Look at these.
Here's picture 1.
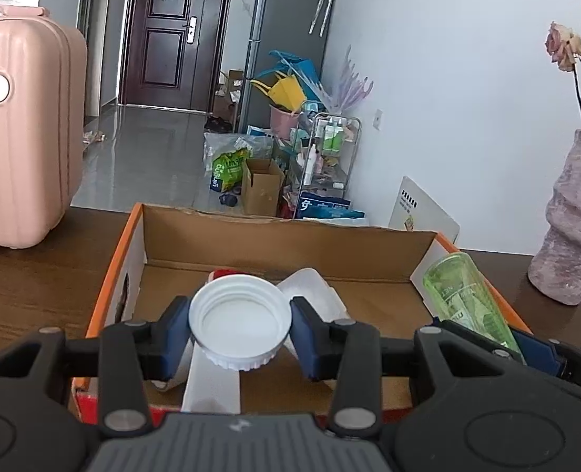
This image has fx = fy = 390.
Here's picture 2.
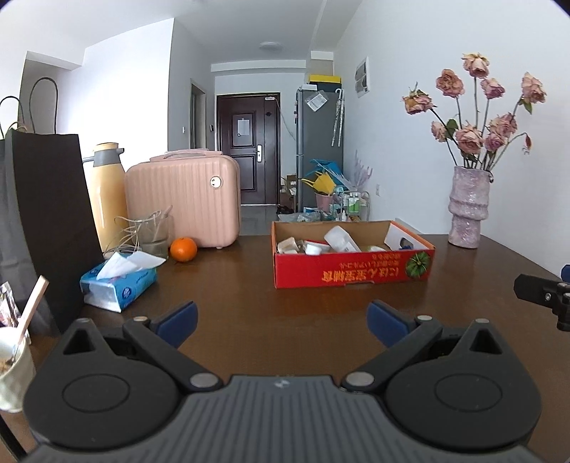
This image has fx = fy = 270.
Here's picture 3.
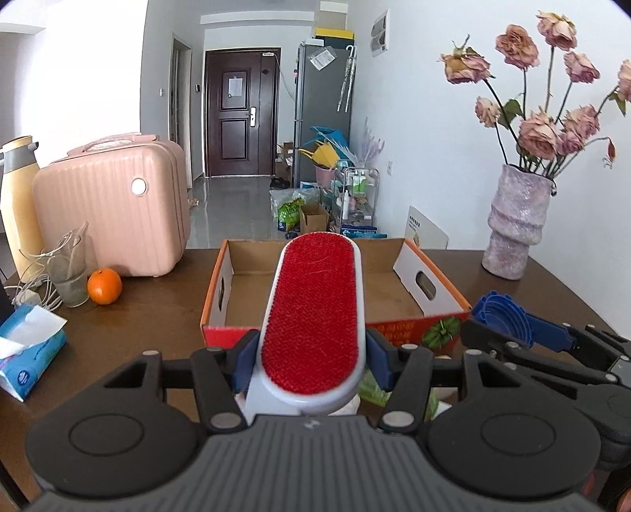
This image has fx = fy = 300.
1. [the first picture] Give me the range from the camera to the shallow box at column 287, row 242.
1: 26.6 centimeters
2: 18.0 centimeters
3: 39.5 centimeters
3
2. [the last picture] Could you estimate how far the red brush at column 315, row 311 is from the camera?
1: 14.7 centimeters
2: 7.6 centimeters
1
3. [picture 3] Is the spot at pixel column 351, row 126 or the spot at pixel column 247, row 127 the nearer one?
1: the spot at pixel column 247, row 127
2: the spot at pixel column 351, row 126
2
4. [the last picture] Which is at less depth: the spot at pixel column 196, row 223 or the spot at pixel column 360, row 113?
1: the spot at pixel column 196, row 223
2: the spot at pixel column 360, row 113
2
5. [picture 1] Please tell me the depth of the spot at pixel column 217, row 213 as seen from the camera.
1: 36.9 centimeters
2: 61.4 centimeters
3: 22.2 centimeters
1
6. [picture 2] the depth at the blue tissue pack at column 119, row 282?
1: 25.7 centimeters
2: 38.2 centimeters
2
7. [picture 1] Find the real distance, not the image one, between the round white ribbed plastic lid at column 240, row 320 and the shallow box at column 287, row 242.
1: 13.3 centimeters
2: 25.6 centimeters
2
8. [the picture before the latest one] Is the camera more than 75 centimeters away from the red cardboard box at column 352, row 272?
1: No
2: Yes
1
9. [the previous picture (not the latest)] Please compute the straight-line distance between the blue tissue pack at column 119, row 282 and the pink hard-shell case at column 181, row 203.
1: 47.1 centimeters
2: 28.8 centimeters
2
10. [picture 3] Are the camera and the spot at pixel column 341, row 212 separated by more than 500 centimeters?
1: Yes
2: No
2
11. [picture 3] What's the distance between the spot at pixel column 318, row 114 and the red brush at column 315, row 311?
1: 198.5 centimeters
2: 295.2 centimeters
2
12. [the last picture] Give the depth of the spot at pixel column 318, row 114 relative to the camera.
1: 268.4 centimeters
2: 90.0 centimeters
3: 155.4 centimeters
1
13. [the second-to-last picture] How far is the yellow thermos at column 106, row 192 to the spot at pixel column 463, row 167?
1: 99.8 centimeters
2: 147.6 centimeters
1
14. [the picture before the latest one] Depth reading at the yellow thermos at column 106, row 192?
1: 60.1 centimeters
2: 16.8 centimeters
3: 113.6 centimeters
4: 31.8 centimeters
1
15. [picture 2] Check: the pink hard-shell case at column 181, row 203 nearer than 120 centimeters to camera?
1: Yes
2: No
1
